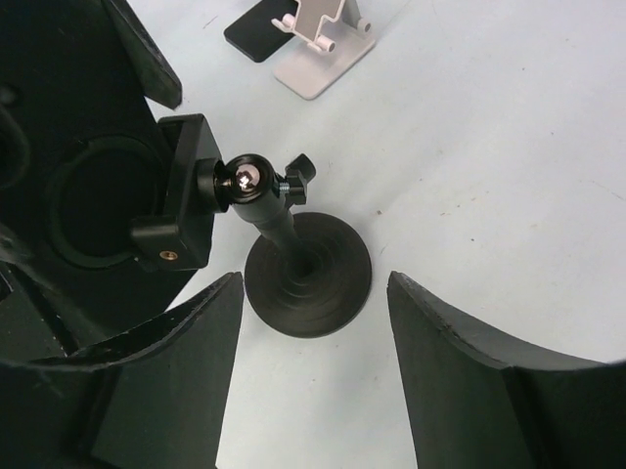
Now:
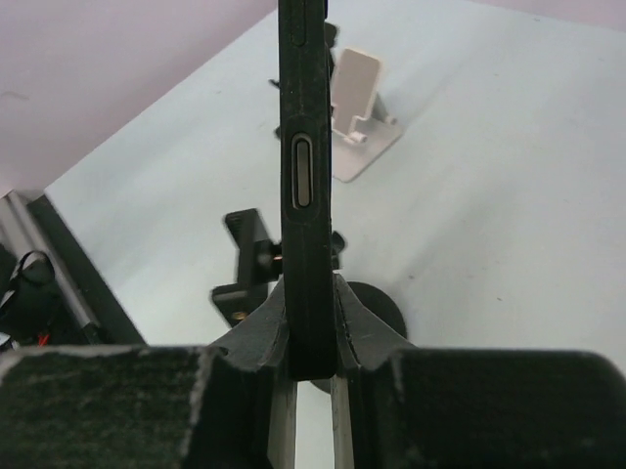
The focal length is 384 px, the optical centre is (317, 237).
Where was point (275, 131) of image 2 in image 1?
[226, 33]
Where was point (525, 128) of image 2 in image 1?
[514, 46]
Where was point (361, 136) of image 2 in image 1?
[329, 42]
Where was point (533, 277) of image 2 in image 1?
[509, 216]
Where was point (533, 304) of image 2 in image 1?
[507, 245]
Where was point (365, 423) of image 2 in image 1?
on the gripper
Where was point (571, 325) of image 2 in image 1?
[543, 269]
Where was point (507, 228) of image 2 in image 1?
[485, 161]
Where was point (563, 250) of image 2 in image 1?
[543, 188]
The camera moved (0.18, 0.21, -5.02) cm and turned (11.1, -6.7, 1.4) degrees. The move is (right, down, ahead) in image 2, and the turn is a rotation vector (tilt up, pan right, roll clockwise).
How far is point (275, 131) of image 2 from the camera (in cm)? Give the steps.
In image 1: (226, 33)
Lens distortion: small
With the camera's turn undone = (226, 33) rotated by (-11.1, 6.7, -1.4) degrees = (274, 125)
Shift in y = 125 - 131 = -6 px, too small to triangulate
Depth ≈ 56.0 cm
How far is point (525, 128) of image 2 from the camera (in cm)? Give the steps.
In image 1: (514, 46)
Lens distortion: small
With the camera's turn undone = (514, 46) rotated by (-11.1, 6.7, -1.4) degrees = (553, 117)
Shift in x = 553 - 525 = 28 px
Pixels from centre = 553 - 317 = 236 px
Depth = (focal length · move right - pixels from centre · move ahead) / shift = (384 · 0.18 - 236 · (-5.02)) / 28 = (69.12 - (-1184.72)) / 28 = 1253.84 / 28 = 44.8 cm
